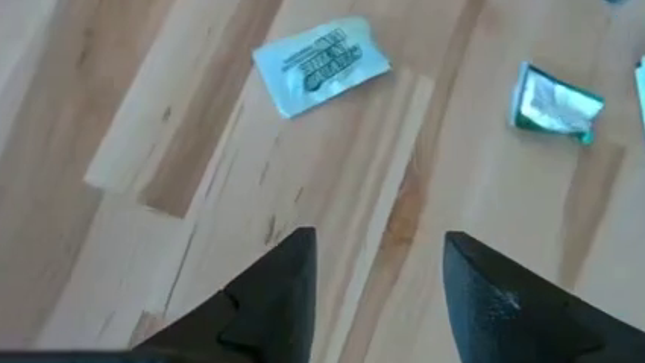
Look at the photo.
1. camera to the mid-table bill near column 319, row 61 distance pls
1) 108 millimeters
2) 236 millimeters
2
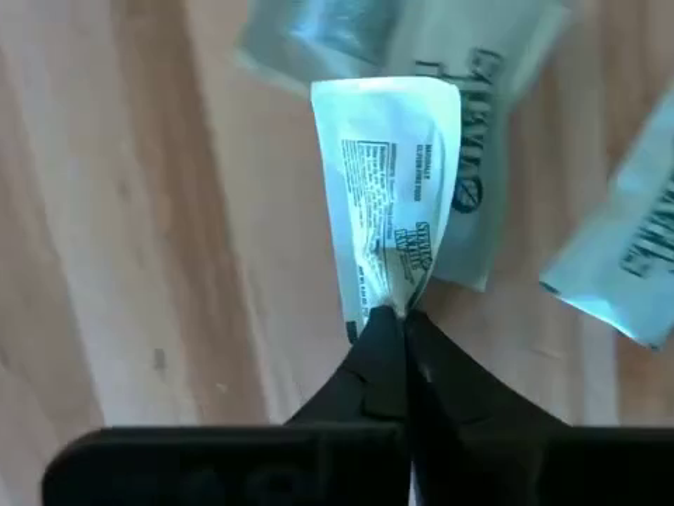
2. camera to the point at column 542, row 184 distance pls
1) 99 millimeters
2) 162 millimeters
1
